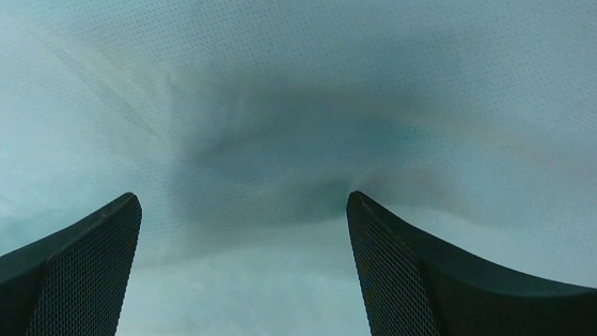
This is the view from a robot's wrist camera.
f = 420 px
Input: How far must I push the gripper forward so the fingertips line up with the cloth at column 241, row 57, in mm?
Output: 32 mm or so.
